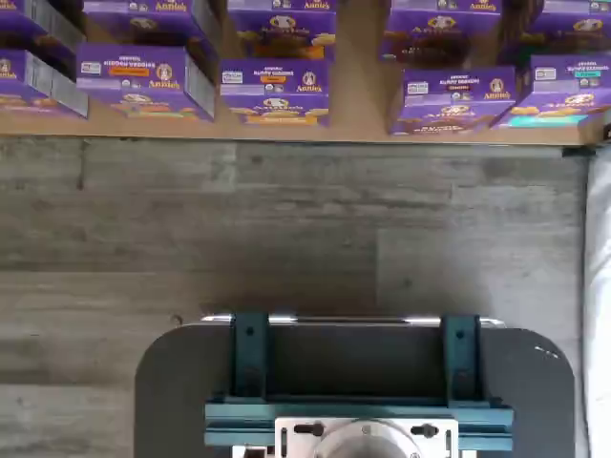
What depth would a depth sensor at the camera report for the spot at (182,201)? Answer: 1008 mm
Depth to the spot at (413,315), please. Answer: 989 mm
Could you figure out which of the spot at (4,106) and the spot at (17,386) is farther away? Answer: the spot at (17,386)
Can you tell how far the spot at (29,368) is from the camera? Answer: 1020 mm
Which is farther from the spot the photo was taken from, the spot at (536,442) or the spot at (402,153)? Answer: the spot at (402,153)
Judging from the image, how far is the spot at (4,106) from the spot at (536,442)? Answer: 874 mm
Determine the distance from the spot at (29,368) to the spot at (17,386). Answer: 38 mm
